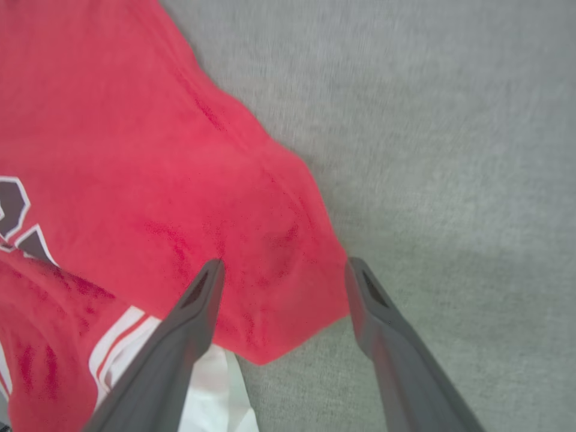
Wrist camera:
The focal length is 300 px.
(1) Which is farther from the spot the photo was taken from, the surface at <327, 327> or the surface at <5, 65>?
Solution: surface at <5, 65>
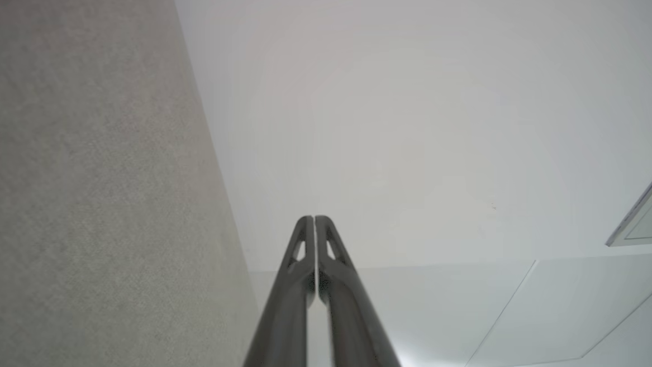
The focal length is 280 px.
(2) Which is farther from the spot the photo was taken from, the surface at <190, 155> or the surface at <134, 3>?
Solution: surface at <190, 155>
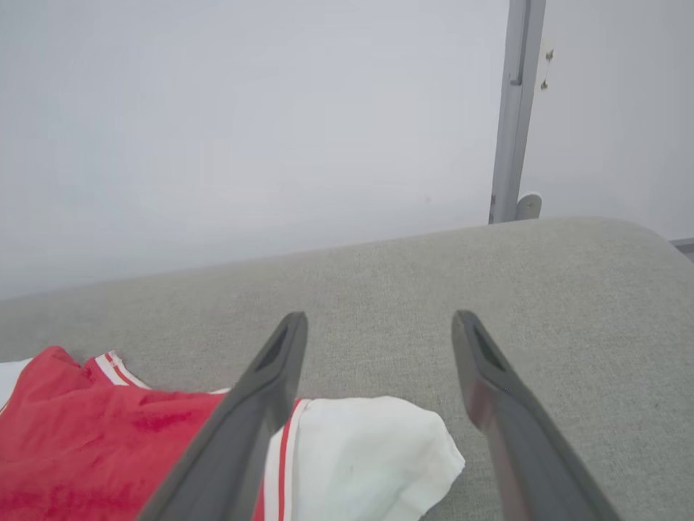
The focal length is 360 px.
(3) Which is farther from the spot the photo was taken from, the surface at <546, 341> or the surface at <135, 56>?
Solution: surface at <135, 56>
